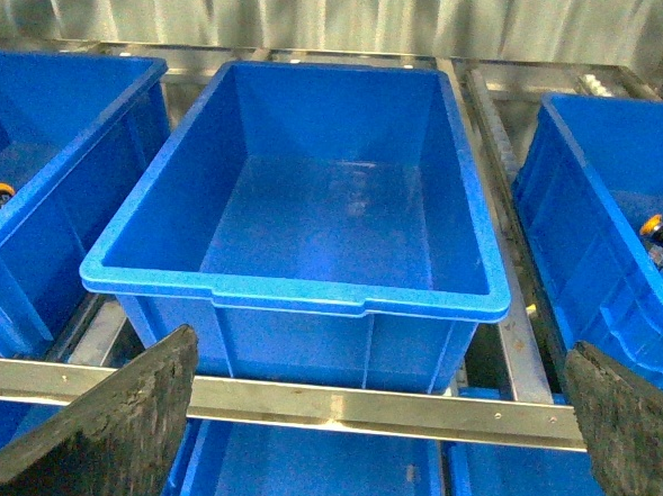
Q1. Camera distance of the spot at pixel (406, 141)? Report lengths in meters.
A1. 0.767 m.

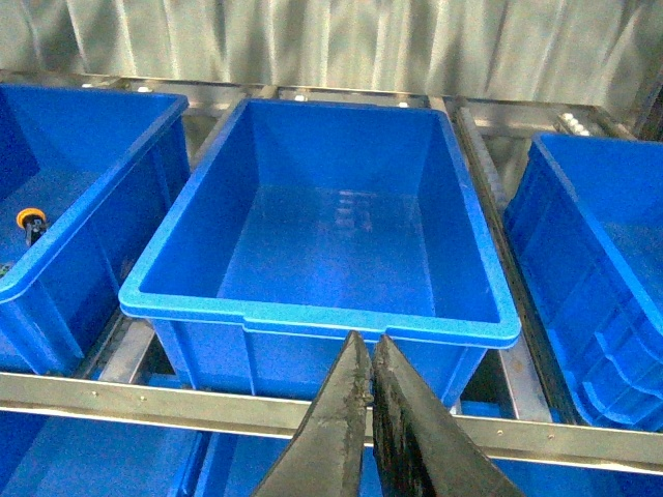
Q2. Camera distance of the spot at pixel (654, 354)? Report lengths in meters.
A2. 0.338 m.

